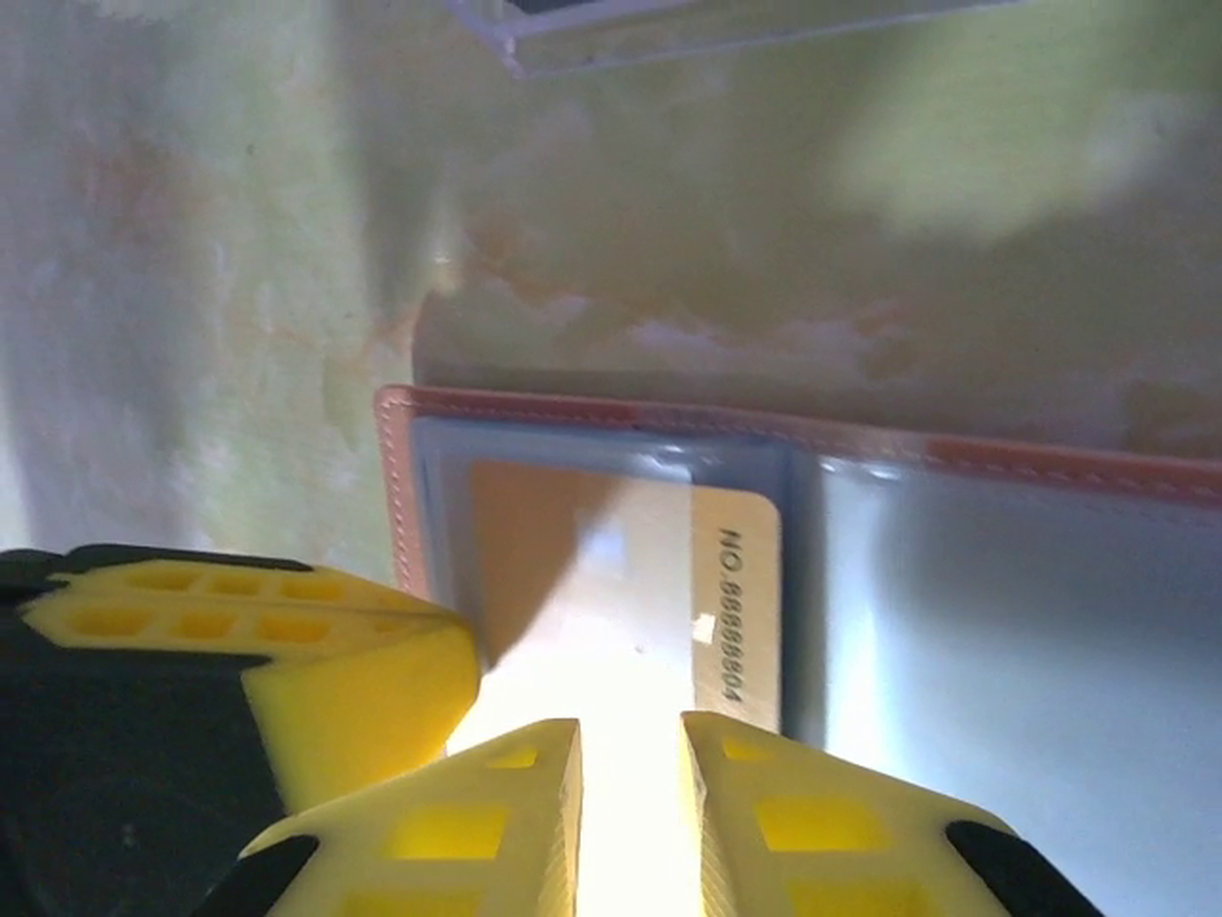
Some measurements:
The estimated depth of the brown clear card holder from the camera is 0.09m.
